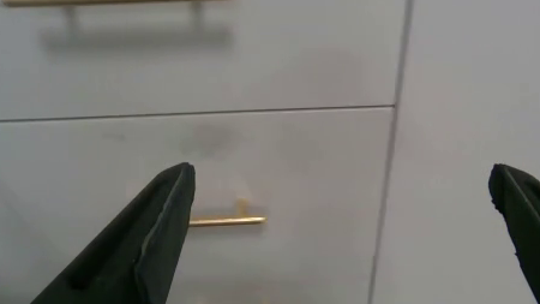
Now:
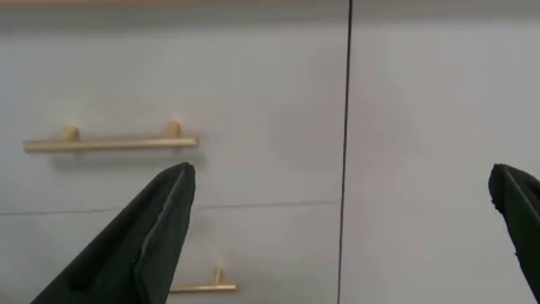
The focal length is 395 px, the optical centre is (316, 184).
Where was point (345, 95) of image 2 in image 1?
out of view
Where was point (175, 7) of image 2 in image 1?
out of view
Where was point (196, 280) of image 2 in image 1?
[217, 213]
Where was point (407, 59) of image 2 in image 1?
out of view
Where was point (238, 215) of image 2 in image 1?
[268, 120]
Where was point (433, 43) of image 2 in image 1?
out of view
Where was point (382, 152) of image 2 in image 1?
[451, 23]
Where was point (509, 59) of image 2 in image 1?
out of view
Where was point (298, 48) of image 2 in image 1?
out of view
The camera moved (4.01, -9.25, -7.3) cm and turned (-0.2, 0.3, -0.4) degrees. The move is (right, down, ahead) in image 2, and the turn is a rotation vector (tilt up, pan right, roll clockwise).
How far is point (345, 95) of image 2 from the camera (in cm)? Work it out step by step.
Match in image 1: out of view, so can't triangulate
Depth by eye ~ 32.5 cm
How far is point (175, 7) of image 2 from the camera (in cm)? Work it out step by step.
Match in image 1: out of view, so can't triangulate
Depth by eye ~ 26.5 cm
